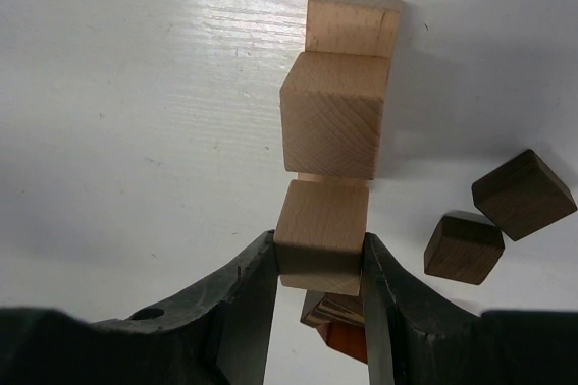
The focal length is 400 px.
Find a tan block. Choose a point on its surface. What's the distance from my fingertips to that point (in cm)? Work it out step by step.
Where the fingertips would meet: pixel (319, 242), depth: about 14.9 cm
Tan block: pixel (321, 220), depth: about 13.9 cm
Forward = object depth - fingertip depth = 13.9 - 14.9 = -1.0 cm
Right of the fingertips: about 0.1 cm
Down from the fingertips: about -0.9 cm
Straight-line distance = sqrt(forward^2 + right^2 + down^2) = sqrt((-1.0)^2 + 0.1^2 + (-0.9)^2) = 1.3 cm
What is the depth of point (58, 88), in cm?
17.8
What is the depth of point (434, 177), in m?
0.180
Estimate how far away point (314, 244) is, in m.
0.132
